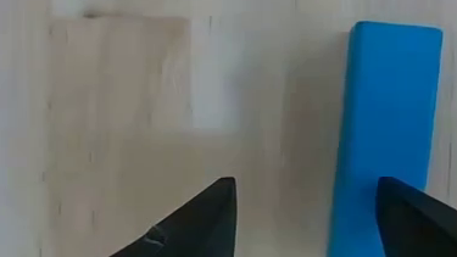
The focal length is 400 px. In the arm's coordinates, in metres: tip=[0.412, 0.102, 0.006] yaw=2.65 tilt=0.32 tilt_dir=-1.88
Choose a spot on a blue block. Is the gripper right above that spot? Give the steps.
Blue block: pixel (384, 151)
Spot straight below the gripper: (314, 187)
Gap right in the image ~ 0.018 m
Gap up in the image ~ 0.012 m
Image right, in the arm's axes = (cos(yaw), sin(yaw)) = (cos(2.65), sin(2.65)) = (-0.882, 0.472)
Image up, in the arm's axes = (-sin(yaw), cos(yaw)) = (-0.472, -0.882)
Move = gap right * image right + gap up * image up = 0.018 * (-0.882, 0.472) + 0.012 * (-0.472, -0.882) = (-0.022, -0.002) m
Target = tip + move = (0.412, 0.102) + (-0.022, -0.002) = (0.390, 0.100) m
Distance to move = sqrt((-0.022)**2 + (-0.002)**2) = 0.022 m
Lined up (within 0.02 m)? 0.022 >= 0.02, so no
